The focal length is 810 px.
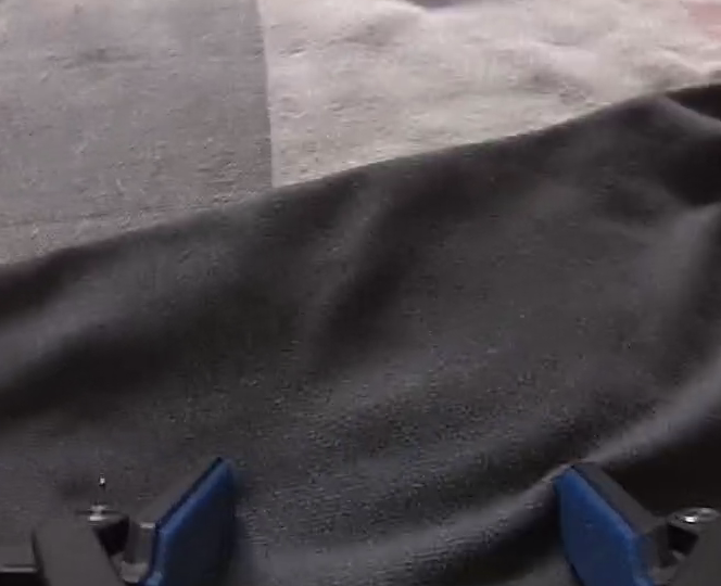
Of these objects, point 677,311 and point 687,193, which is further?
point 687,193

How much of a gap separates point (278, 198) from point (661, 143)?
0.115 meters

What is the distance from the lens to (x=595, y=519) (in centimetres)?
13.0

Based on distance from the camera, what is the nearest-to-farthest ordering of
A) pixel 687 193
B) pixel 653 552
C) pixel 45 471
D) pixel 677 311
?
1. pixel 653 552
2. pixel 45 471
3. pixel 677 311
4. pixel 687 193

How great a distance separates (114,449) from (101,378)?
1.8cm

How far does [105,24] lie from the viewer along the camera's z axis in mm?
274

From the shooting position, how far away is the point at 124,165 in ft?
0.742

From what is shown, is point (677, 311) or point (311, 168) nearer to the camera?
point (677, 311)

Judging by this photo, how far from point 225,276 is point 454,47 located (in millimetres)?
127

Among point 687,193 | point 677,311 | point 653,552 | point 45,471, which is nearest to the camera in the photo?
point 653,552

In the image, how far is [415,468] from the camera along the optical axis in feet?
0.549

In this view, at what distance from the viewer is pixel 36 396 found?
17.5cm

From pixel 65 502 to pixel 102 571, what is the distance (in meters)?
0.077

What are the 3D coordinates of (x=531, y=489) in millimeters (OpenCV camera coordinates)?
(35, 41, 161)

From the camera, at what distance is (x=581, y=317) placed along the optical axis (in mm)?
192

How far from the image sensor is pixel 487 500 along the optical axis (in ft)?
0.530

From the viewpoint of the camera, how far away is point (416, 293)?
0.195 m

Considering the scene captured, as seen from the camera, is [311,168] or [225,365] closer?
[225,365]

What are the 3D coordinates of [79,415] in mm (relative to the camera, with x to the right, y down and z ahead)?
(-64, 28, 174)

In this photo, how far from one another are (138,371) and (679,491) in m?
0.123

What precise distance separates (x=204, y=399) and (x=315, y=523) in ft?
0.128

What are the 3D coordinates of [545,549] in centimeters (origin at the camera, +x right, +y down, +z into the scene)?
(3.7, 5.2, 15.4)

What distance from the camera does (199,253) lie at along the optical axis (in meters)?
0.199
